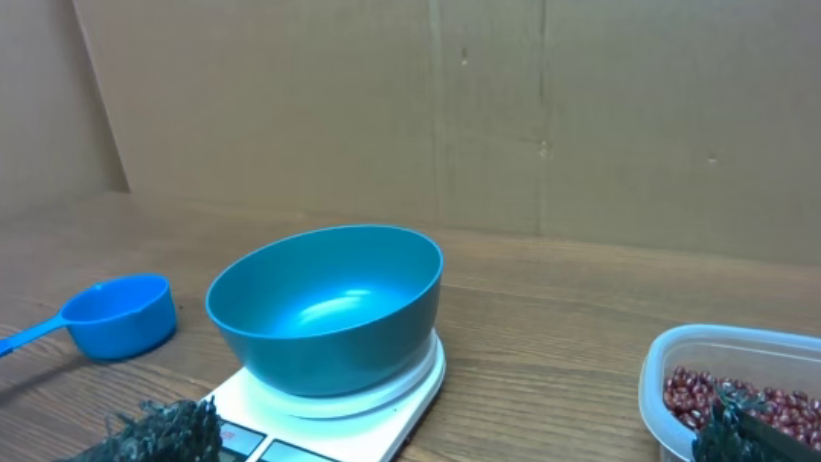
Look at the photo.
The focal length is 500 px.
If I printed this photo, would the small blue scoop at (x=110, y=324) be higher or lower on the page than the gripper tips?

higher

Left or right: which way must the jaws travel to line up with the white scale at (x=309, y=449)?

left

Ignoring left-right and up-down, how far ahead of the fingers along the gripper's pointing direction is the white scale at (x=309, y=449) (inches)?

about 6.2in

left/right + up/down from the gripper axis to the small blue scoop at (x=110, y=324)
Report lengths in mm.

left: 306mm / down: 164mm

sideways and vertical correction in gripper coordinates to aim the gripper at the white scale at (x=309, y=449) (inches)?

left: 3.9in / down: 6.8in

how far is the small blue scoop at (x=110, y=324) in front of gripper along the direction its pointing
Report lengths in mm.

about 281mm

